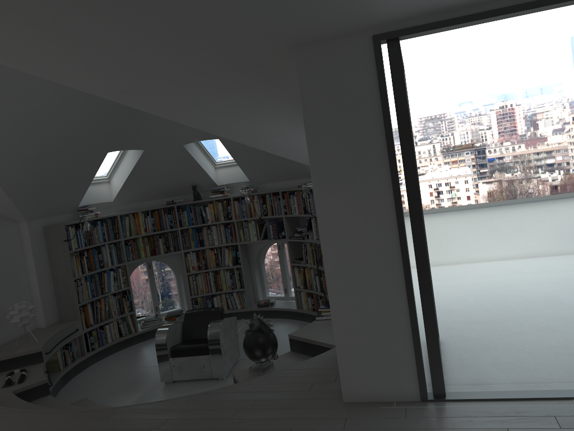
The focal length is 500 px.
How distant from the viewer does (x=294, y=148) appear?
4.81 metres

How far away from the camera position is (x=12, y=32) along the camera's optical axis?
3.09m

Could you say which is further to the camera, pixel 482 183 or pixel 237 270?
pixel 482 183

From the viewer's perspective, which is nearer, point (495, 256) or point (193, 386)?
point (193, 386)

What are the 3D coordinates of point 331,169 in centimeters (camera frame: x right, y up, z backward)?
(29, 21, -331)

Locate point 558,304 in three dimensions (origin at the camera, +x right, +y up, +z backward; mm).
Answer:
(2595, -991, -4747)

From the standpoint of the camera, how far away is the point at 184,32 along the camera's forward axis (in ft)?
10.3

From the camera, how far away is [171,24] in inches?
121

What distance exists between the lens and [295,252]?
305 inches

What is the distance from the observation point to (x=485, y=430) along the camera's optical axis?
2.85 meters

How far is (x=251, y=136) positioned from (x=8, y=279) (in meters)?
4.14

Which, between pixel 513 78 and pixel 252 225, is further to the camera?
pixel 513 78

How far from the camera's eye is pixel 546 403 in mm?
3047

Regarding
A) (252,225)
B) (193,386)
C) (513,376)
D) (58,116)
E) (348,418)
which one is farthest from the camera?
(252,225)

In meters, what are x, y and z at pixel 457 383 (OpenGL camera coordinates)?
(1.19, -1.27, -3.48)

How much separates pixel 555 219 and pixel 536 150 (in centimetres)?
1225

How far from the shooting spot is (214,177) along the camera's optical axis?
27.0ft

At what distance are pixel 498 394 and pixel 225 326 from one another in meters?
3.57

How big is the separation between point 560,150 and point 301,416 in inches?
662

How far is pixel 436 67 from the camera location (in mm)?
18907

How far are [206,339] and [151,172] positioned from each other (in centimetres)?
279

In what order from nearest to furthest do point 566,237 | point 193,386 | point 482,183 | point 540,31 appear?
point 193,386 < point 566,237 < point 540,31 < point 482,183

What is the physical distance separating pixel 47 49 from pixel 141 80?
641 millimetres
